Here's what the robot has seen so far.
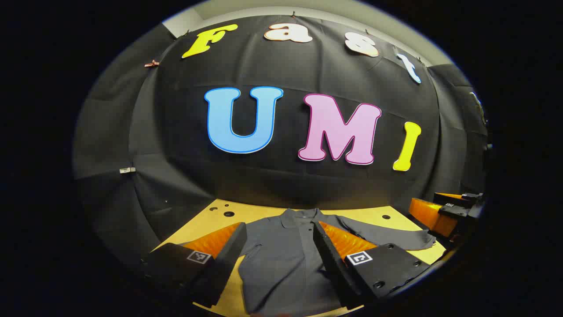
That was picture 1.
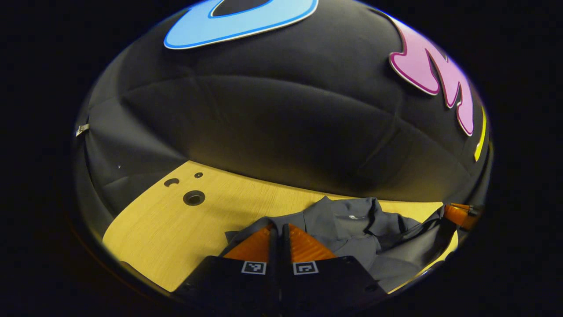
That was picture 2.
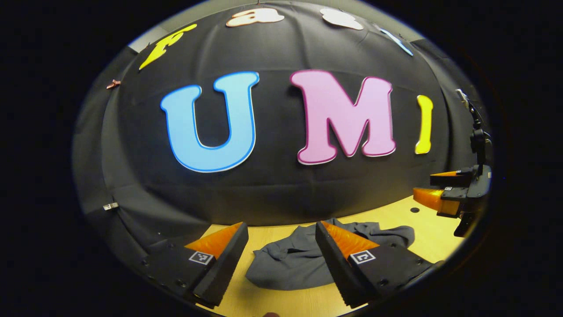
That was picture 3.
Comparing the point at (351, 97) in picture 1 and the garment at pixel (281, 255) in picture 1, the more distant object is the point at (351, 97) in picture 1.
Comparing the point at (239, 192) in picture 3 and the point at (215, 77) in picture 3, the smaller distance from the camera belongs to the point at (215, 77) in picture 3.
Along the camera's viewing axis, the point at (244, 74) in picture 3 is 31.9 centimetres out.
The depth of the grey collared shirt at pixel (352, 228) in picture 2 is 24.2 centimetres.
